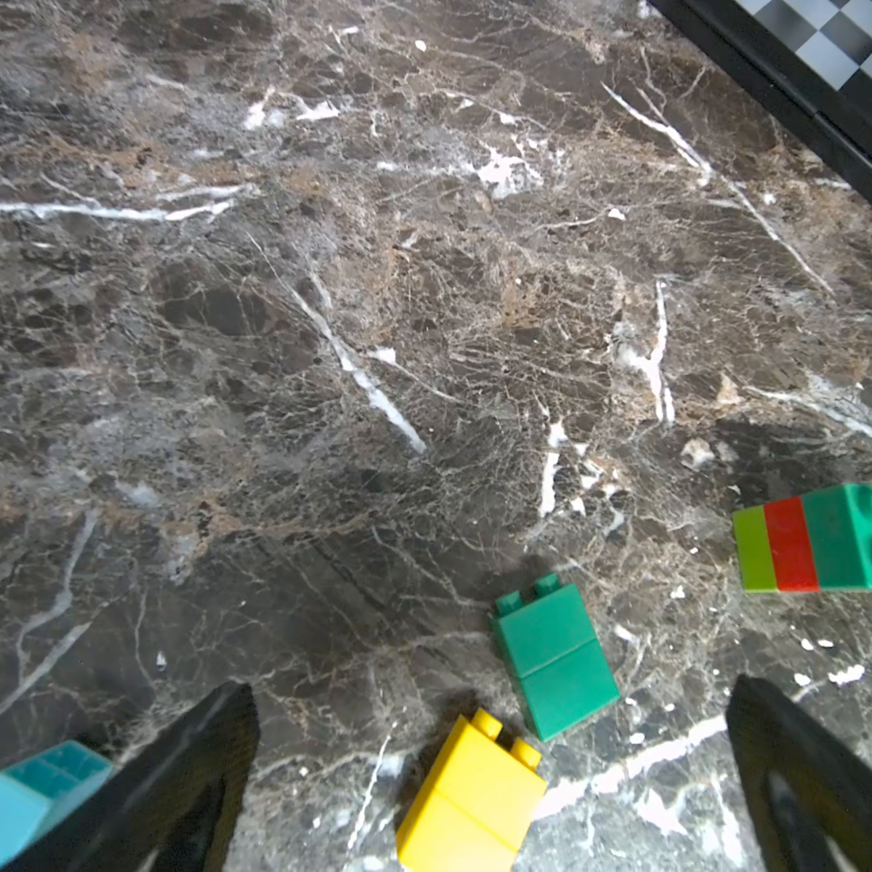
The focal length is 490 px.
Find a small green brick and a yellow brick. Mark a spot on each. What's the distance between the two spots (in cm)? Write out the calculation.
Small green brick: at (556, 663), depth ≈ 16.7 cm
Yellow brick: at (468, 800), depth ≈ 15.0 cm
Difference in the image plane ≈ 4.3 cm
Depth difference = 16.7 − 15.0 = 1.7 cm
Distance = √(difference in the image plane² + depth difference²) = √(4.3² + 1.7²) = 4.6 cm
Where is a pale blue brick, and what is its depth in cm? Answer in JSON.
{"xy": [19, 807], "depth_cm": 11.8}
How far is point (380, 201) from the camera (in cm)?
22.9
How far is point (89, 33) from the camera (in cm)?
22.6
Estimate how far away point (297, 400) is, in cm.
19.3
